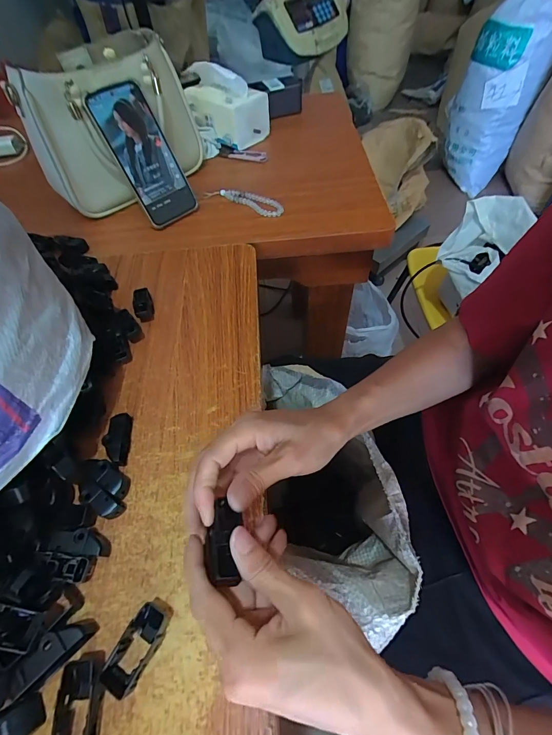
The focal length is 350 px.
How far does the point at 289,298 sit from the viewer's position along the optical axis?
1.172m

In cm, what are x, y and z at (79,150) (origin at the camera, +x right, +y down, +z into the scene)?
(-26.5, -29.2, 46.6)

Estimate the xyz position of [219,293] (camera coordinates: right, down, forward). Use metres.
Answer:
(-0.070, -0.091, 0.426)

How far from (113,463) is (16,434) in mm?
82

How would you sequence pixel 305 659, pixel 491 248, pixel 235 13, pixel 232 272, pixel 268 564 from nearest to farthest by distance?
pixel 305 659 < pixel 268 564 < pixel 232 272 < pixel 491 248 < pixel 235 13

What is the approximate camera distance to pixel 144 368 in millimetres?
376

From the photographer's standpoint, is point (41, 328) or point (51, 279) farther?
point (51, 279)

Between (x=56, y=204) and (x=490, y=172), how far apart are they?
1.562 meters

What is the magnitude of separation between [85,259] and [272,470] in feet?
1.276

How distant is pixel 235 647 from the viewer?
17.1 cm

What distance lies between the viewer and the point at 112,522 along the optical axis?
292 mm

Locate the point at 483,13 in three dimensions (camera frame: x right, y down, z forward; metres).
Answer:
(0.896, -1.534, 1.501)

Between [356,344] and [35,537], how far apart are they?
727 millimetres

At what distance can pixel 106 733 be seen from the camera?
8.78 inches

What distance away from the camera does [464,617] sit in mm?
327

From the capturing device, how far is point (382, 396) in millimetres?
299

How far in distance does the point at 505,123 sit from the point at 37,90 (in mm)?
1499

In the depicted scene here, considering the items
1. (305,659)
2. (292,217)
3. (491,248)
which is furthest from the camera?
(491,248)

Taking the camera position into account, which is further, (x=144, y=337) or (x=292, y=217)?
(x=292, y=217)

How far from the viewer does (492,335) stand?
304 millimetres

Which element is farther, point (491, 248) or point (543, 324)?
point (491, 248)

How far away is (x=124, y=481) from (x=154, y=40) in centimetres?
55.5

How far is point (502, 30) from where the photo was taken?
3.551 ft
